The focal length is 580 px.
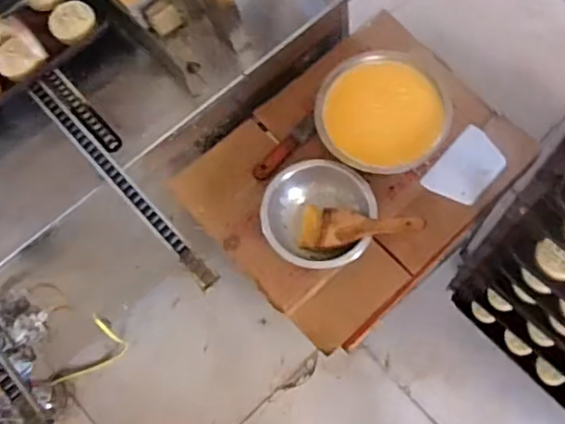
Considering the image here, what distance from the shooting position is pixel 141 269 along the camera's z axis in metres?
1.51

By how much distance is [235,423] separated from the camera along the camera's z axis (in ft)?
4.75

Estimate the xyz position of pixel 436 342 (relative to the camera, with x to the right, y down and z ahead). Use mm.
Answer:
(401, 334, 1436)

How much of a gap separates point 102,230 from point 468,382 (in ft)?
3.20

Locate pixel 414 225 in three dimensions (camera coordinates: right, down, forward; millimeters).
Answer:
(212, 22, 893)

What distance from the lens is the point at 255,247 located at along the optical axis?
101.2cm

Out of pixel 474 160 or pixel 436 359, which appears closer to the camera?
pixel 474 160

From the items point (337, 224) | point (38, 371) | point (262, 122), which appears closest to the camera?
point (337, 224)

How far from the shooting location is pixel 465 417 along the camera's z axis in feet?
4.59

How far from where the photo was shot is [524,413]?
1369 mm

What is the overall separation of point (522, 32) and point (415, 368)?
3.397 ft

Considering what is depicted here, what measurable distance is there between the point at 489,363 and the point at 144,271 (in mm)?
899

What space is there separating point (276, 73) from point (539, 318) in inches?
26.05

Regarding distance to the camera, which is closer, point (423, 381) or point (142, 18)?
point (142, 18)

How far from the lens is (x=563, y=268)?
31.72 inches

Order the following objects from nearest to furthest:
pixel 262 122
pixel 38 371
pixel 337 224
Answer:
pixel 337 224
pixel 262 122
pixel 38 371

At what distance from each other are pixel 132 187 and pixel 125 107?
0.23 metres

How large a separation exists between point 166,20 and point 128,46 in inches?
3.75

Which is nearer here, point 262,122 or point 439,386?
point 262,122

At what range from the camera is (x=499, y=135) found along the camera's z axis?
1.01m

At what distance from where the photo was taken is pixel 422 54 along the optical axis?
1070 millimetres

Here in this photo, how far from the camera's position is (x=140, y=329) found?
1519 mm

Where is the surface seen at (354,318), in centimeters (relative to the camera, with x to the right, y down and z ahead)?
(13.0, 18.4, 99.0)
